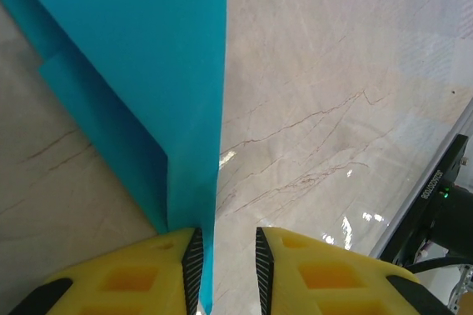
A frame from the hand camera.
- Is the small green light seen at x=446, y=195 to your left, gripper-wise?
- no
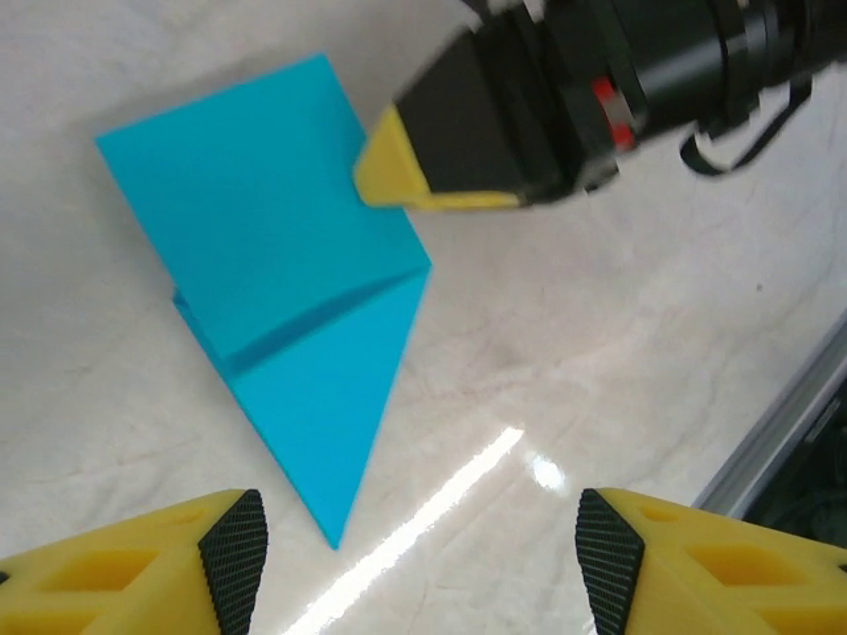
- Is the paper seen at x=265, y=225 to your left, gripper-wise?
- yes
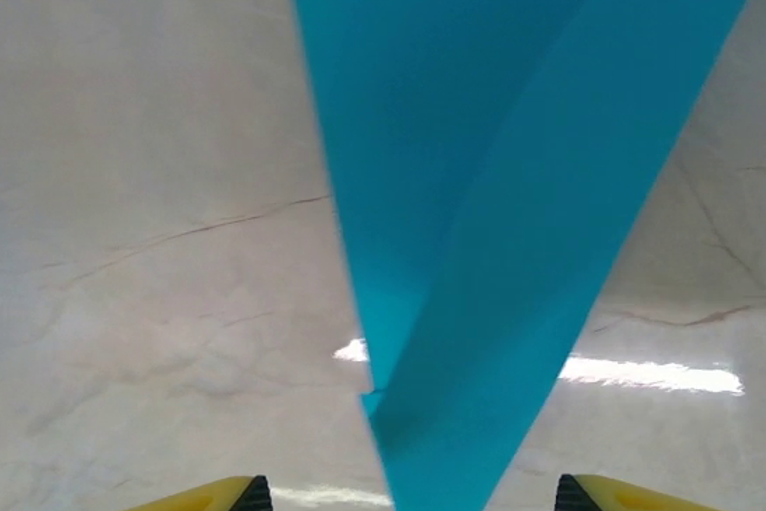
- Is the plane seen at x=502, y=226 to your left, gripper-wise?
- no
